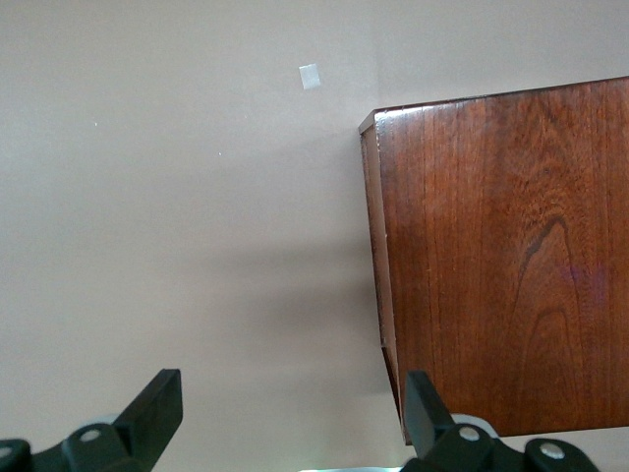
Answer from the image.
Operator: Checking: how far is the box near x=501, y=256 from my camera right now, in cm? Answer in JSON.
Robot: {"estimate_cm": 35.5}
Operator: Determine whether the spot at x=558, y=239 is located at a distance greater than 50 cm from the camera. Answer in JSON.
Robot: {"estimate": false}
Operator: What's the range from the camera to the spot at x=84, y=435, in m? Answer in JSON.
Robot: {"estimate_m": 0.108}
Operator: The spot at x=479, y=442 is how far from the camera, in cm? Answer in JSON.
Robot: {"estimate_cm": 10.5}
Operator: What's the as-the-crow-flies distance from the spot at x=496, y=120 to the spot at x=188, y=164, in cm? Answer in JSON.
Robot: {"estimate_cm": 41.0}
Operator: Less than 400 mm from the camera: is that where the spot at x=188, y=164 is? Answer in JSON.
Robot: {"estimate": false}
